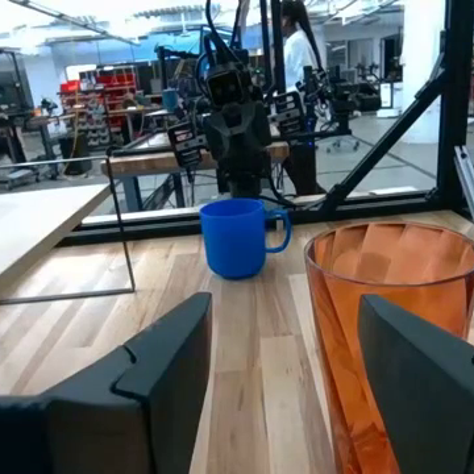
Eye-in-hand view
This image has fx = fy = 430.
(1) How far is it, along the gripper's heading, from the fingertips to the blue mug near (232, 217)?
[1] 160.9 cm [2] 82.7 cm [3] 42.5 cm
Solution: 3
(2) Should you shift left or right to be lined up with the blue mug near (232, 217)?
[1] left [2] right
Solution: 1
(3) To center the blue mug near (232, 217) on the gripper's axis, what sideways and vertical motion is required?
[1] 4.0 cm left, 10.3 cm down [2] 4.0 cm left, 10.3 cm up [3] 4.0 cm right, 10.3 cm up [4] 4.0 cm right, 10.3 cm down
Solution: 1
